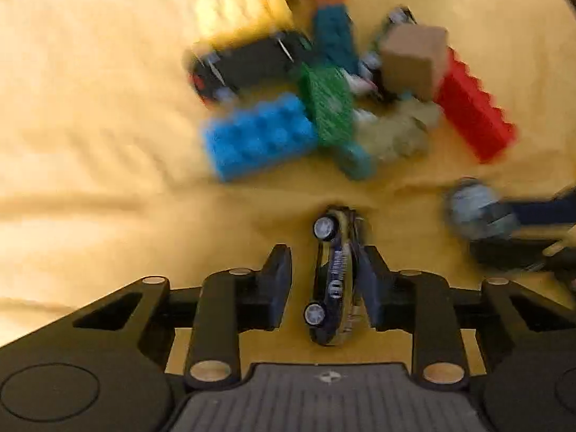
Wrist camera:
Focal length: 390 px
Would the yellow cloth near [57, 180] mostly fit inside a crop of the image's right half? no
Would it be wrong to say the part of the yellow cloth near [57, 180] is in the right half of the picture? yes
